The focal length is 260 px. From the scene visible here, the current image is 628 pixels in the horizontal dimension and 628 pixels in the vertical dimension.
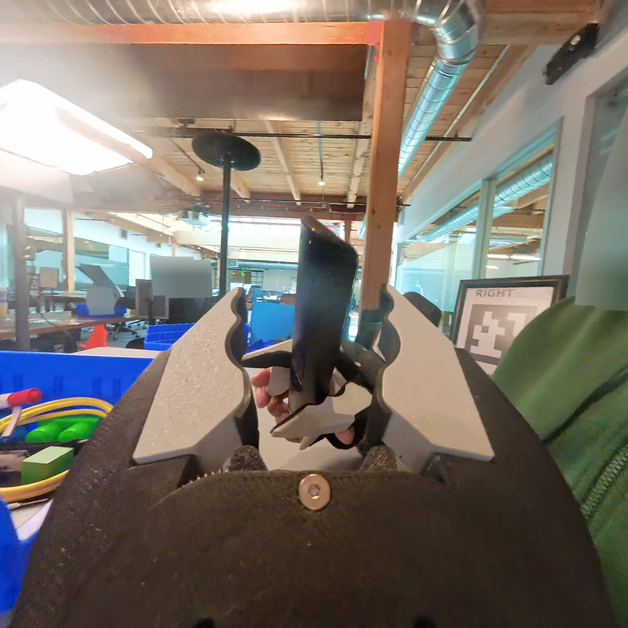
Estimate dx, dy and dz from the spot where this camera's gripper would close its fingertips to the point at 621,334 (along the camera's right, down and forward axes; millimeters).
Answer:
(290, 36, 96)

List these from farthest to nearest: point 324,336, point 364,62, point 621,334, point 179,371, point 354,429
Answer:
point 364,62
point 621,334
point 354,429
point 324,336
point 179,371

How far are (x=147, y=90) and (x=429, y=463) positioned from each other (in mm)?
3042

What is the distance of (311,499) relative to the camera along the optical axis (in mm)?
53

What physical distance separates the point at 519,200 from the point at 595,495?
433.8cm

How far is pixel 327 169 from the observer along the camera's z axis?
16.323 feet

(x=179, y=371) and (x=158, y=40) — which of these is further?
(x=158, y=40)

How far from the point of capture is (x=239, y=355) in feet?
0.344

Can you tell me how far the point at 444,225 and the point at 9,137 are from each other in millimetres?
4561

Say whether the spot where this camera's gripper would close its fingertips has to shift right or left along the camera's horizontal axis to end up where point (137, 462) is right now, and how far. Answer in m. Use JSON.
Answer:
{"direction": "left", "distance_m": 0.040}

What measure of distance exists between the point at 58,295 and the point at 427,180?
237.38 inches

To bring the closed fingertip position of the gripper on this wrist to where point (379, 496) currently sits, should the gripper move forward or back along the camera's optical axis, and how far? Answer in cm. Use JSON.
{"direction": "back", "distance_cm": 10.3}

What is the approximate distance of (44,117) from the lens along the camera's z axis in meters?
0.432

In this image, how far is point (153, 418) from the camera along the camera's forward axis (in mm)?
68

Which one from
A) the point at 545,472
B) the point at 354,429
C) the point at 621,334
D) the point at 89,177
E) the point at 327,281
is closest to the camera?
the point at 545,472

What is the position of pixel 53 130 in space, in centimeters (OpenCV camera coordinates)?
(-46.7, -32.9, 47.1)

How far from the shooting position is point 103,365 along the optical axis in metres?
0.332

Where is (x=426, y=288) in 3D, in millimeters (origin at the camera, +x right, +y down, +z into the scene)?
(1933, -430, 4533)

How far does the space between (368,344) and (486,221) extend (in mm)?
3174

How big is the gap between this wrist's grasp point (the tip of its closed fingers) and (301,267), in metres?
0.017

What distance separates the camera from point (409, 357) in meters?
0.086

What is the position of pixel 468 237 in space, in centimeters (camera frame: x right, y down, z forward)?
(197.4, -97.4, 335.9)

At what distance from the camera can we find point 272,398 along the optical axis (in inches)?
10.06

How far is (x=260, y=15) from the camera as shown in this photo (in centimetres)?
150.8

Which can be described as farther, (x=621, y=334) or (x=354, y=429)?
(x=621, y=334)

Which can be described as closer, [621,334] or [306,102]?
[621,334]

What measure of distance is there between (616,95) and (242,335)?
107.44 inches
